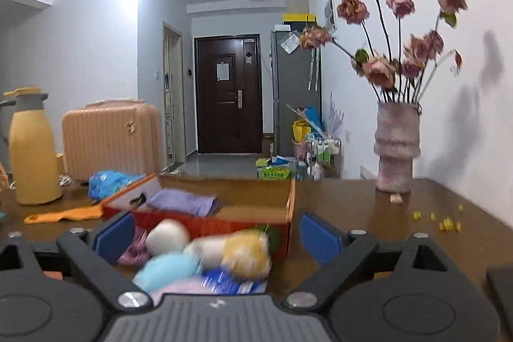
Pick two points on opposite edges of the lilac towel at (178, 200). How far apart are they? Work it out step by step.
True size ≈ 13.5 cm
Endpoints: (153, 197), (213, 206)
Size in pixels = √((213 − 153)² + (206 − 197)²) = 61 px
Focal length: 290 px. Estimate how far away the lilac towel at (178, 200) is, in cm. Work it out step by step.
Depth = focal length × true size ÷ size in pixels = 290 × 13.5 ÷ 61 = 64.2 cm
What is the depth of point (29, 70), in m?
3.22
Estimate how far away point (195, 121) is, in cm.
515.2
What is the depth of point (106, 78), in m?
3.03
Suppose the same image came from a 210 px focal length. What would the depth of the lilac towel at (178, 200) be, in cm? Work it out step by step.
Depth = focal length × true size ÷ size in pixels = 210 × 13.5 ÷ 61 = 46.5 cm
